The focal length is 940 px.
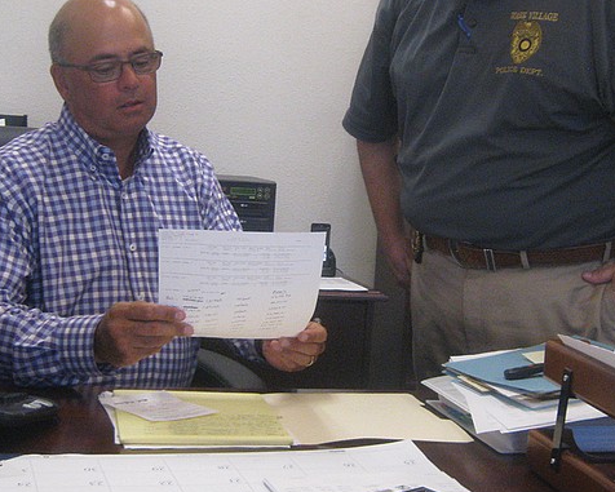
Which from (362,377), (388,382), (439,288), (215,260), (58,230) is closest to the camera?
(215,260)

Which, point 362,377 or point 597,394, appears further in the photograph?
point 362,377

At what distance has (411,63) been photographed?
1.95 meters

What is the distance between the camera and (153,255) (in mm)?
1716

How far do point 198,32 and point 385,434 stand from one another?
1.72m

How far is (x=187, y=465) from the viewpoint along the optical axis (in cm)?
106

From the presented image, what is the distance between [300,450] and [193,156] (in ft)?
2.79

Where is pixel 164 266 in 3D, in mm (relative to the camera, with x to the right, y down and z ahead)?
(-186, 27, 1231)

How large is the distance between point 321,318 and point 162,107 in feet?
2.69

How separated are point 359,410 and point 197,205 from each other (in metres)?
0.63

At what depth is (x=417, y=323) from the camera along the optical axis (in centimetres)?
207

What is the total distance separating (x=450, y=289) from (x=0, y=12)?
4.77 ft

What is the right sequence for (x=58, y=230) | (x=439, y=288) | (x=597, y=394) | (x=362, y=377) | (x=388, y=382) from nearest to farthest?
(x=597, y=394), (x=58, y=230), (x=439, y=288), (x=362, y=377), (x=388, y=382)

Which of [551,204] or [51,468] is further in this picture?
[551,204]

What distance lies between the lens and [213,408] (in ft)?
4.23

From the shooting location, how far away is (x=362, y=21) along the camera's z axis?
278 cm

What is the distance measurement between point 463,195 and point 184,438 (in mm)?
900

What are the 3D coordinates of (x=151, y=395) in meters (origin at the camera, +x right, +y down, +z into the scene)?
(-0.22, 0.21, 1.32)

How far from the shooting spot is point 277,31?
273 centimetres

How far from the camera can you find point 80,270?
5.42 ft

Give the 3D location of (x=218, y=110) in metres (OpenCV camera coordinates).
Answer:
(-0.26, -0.39, 2.72)

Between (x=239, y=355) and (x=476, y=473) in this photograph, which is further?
(x=239, y=355)

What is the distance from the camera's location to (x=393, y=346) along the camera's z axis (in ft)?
9.46
